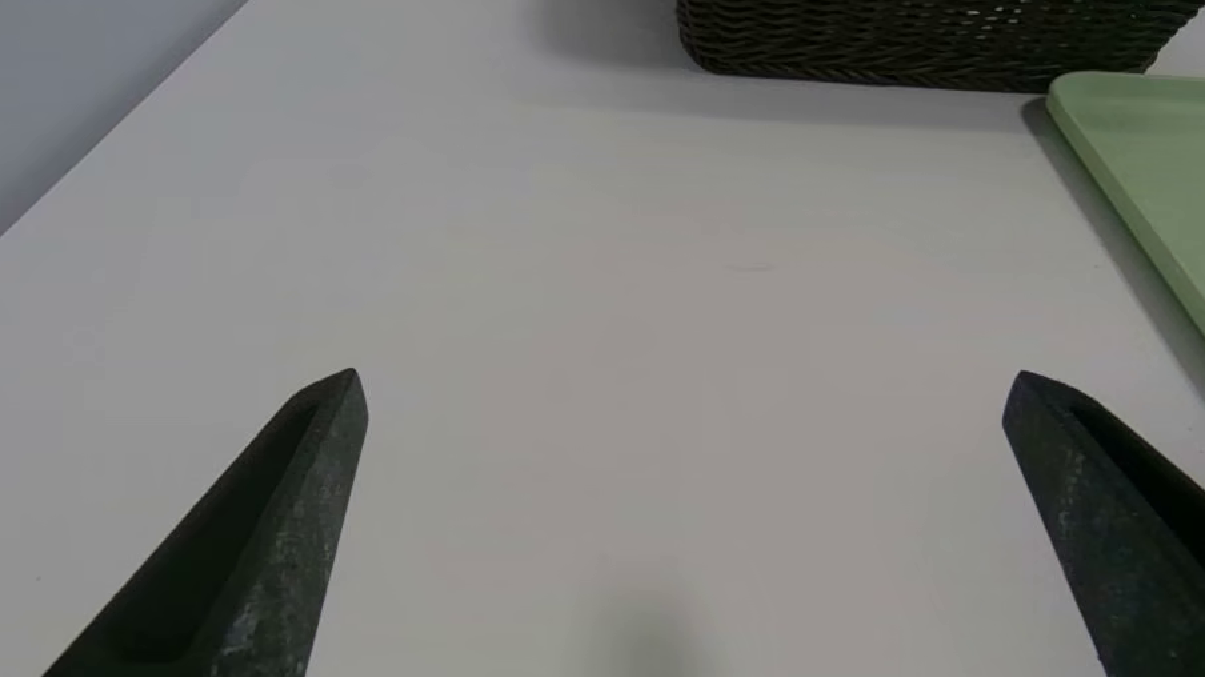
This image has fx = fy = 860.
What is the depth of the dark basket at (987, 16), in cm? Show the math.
Actual size ~ 24.4 cm
Edges: (677, 16), (1192, 16)
Size in pixels = 1192 - 677 = 515 px
Distance from the camera = focal length * actual size / size in pixels = 860 * 24.4 / 515 = 40.7 cm
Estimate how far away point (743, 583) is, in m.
0.216
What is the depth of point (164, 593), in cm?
8.0
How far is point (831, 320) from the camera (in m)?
0.290
